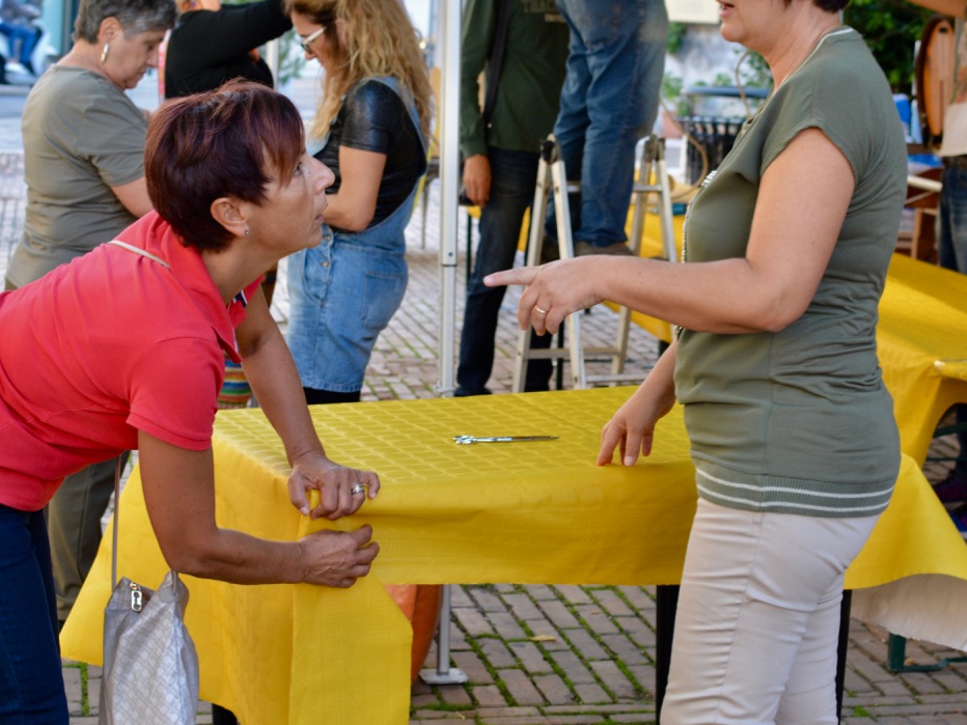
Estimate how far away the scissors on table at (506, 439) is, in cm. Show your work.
Endpoints: (453, 439), (558, 439)
Actual size ~ 20.0 cm
Size in pixels = 558 - 453 = 105 px
Focal length ~ 1380 px
Distance from the camera = focal length * actual size / size in pixels = 1380 * 20.0 / 105 = 262.9 cm
